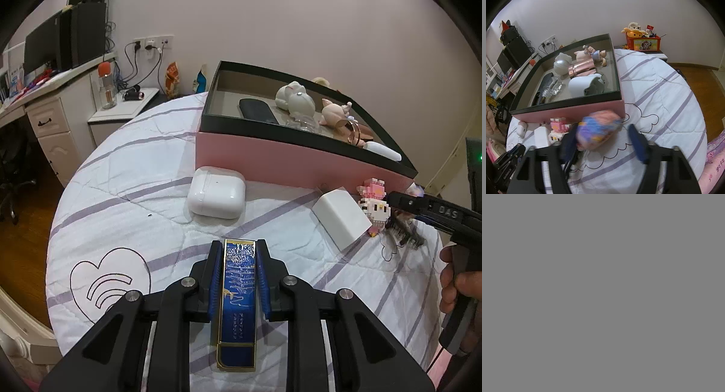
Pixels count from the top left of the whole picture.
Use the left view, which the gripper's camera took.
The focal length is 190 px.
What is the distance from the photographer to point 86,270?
8.9 cm

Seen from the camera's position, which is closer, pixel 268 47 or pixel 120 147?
pixel 120 147

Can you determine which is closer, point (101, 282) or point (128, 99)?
point (101, 282)

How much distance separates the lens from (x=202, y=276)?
7.9cm

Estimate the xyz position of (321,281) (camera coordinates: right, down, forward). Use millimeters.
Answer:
(63, 62, 118)

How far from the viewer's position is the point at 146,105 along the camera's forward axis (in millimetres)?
824

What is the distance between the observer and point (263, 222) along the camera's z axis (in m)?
0.143

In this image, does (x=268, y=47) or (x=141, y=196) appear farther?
(x=268, y=47)

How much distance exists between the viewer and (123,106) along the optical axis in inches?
29.45

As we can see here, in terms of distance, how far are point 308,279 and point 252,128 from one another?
117mm

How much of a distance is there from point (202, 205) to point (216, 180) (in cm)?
2.1

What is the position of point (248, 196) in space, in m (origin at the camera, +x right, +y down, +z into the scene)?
(0.010, -0.002, 0.156)

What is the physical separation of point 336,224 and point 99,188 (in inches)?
8.10

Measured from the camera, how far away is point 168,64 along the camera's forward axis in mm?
824

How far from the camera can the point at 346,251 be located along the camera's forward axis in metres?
0.138

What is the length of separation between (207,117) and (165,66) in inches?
42.71

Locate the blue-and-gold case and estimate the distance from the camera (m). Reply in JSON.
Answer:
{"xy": [240, 289], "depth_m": 0.094}

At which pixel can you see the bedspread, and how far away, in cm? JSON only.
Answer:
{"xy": [120, 196], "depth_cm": 13.0}

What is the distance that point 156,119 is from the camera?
8.13 inches
